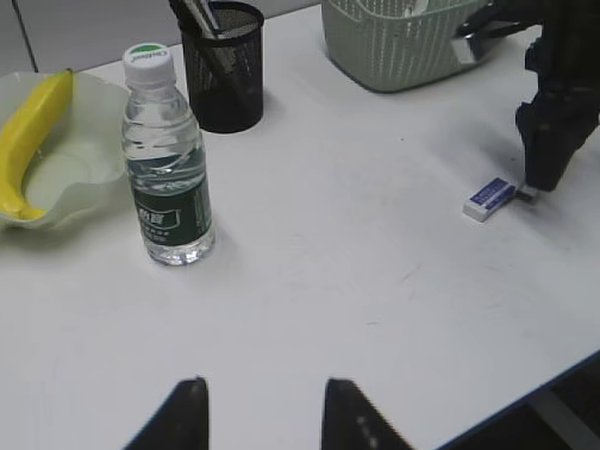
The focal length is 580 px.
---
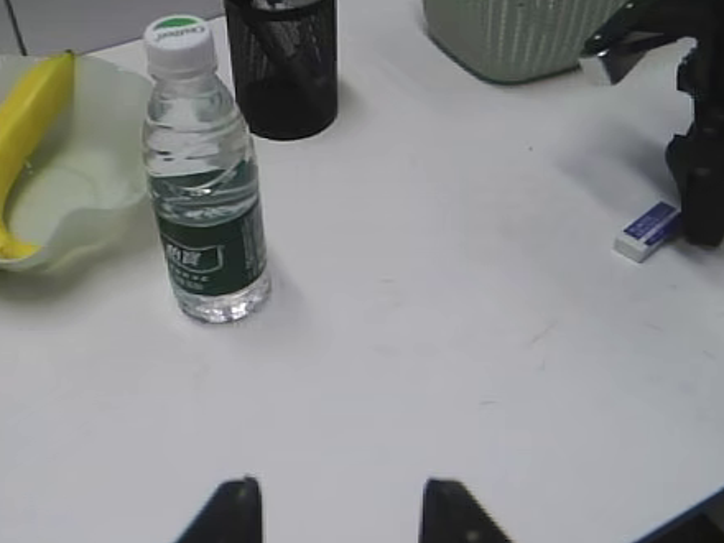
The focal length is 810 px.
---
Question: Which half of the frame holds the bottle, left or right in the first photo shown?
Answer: left

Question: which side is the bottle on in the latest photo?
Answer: left

